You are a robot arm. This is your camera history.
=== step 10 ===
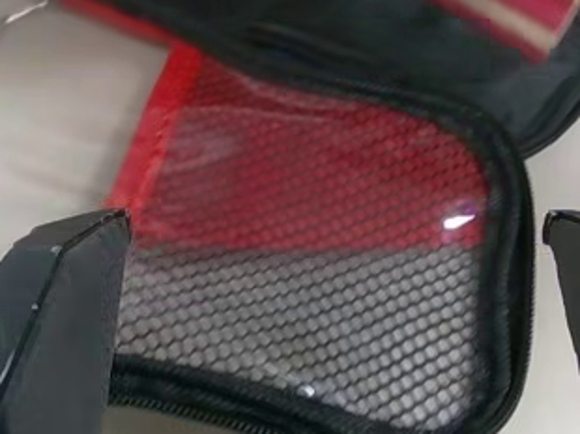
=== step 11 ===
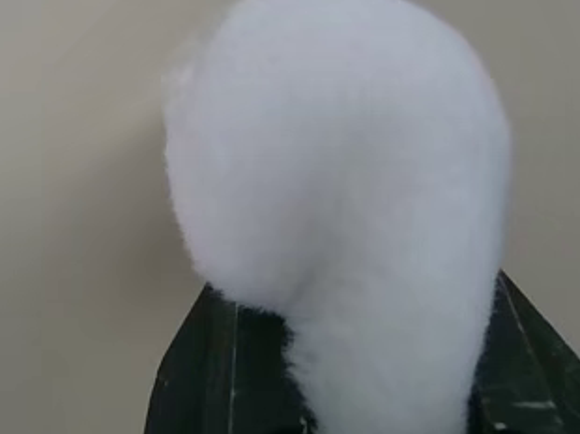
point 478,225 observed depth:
64 mm
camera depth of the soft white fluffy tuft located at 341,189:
63 mm
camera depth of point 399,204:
62 mm
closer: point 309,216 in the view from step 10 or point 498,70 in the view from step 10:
Point 309,216 in the view from step 10
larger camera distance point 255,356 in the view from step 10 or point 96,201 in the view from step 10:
Point 96,201 in the view from step 10
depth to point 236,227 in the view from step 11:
67 mm
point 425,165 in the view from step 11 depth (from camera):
62 mm
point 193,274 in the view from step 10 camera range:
208 mm
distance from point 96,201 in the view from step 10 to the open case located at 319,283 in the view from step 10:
77 mm
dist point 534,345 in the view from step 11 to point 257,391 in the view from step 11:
26 mm
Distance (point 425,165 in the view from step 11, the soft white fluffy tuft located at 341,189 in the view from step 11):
7 mm
